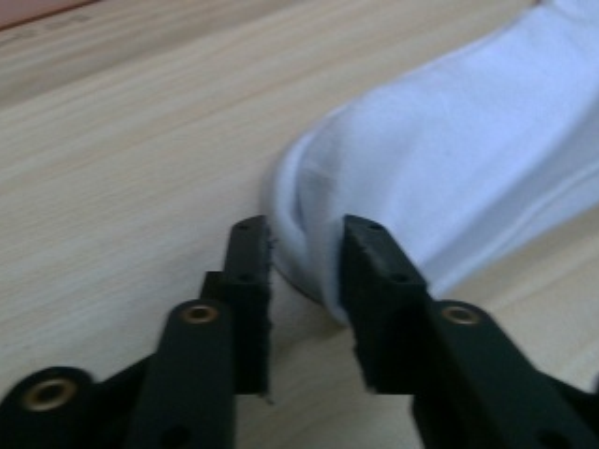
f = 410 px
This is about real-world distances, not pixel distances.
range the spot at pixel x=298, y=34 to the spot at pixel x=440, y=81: 62mm.
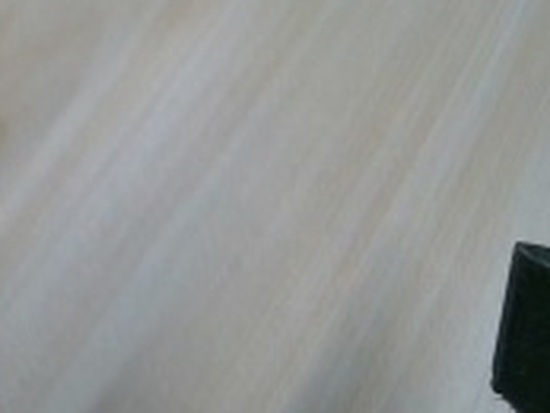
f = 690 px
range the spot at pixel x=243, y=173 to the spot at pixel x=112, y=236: 34mm.
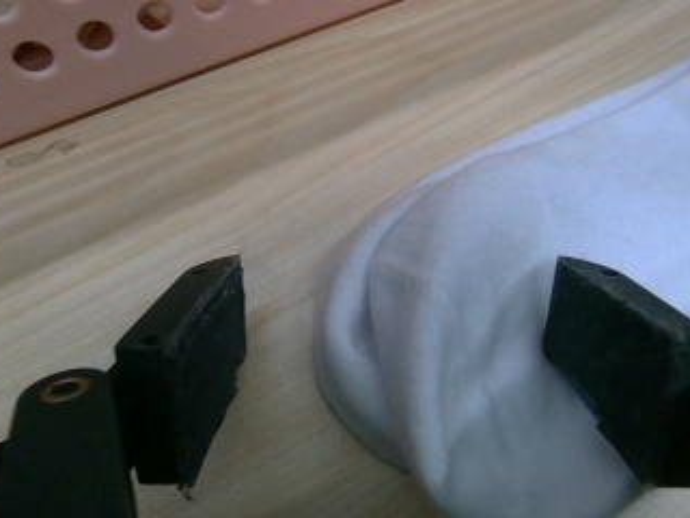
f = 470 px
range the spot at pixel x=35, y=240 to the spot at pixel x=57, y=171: 21mm.
